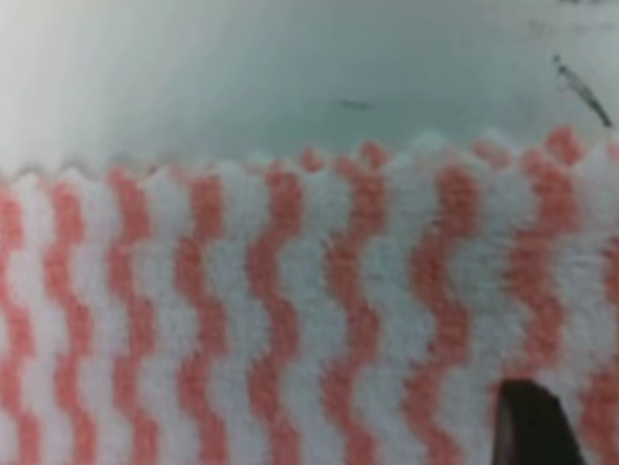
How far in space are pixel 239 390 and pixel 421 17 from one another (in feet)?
0.240

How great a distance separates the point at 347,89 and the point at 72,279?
64mm

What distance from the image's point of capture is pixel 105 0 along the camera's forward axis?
6.18 inches

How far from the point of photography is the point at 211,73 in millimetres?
149

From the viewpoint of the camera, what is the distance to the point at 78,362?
0.155 metres

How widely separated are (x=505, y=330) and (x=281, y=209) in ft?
0.145

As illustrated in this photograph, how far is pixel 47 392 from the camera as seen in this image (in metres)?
0.158

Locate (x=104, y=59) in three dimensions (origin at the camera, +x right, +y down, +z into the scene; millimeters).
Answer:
(-40, -34, 158)

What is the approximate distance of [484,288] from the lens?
13.2 centimetres

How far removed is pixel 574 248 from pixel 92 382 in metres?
0.093

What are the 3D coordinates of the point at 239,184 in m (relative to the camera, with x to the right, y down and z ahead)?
(-0.013, -0.009, 0.145)

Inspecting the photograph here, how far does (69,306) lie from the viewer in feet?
0.508

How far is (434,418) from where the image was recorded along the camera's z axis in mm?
135

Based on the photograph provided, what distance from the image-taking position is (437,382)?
0.442 ft

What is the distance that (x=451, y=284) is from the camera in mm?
134

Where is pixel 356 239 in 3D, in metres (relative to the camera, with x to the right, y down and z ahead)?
(0.008, 0.001, 0.138)

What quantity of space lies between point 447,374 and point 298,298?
29mm
